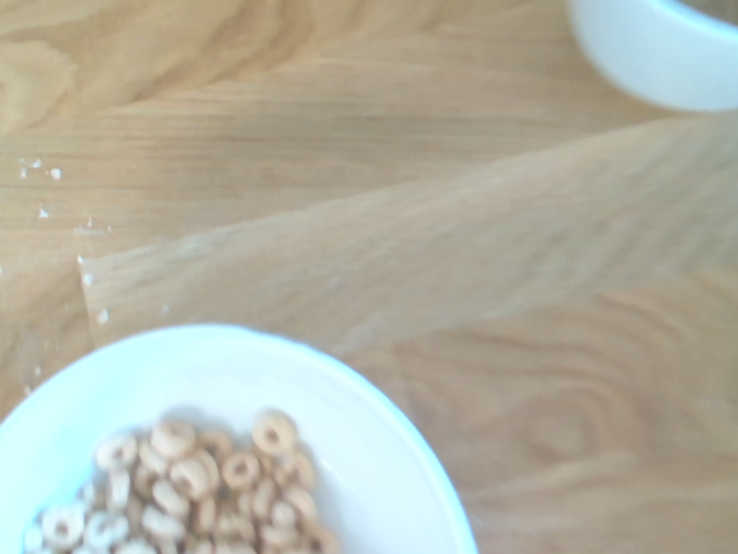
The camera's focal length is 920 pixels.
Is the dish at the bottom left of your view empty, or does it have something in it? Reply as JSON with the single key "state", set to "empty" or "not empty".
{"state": "not empty"}
What depth would a depth sensor at the camera report for pixel x=314, y=195? Give it in centimeters. Digits only.
31.4
Length of the straight line joining pixel x=187, y=320 and pixel x=216, y=370? Give it in centimeters. Digits only.
4.0
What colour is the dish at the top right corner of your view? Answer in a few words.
White.
How long would a straight line from the cereal at x=181, y=545 to pixel x=568, y=522 be? Give it in centimeters. Digits only.
11.9
How far is pixel x=44, y=142 located from pixel x=422, y=257? Give it in centimeters. Digits only.
13.8
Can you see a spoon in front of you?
No, there is no spoon in view.
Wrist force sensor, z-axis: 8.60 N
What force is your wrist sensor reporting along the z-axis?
My wrist sensor is reporting 8.60 N along the z-axis.
